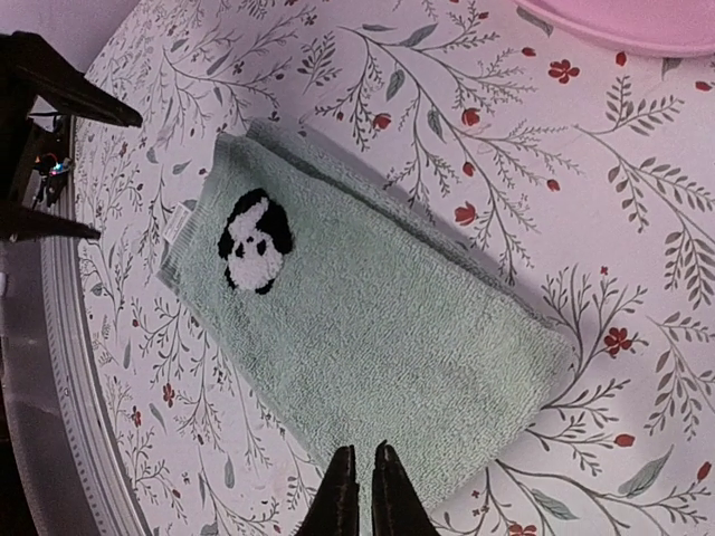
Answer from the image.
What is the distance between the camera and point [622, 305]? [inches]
5.7 in.
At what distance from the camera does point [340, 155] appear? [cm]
22.4 cm.
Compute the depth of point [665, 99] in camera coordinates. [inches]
5.6 in.
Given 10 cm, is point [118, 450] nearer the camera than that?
No.
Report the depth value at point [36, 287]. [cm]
45.6 cm.
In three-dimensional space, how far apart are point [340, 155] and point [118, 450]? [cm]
34.6 cm.
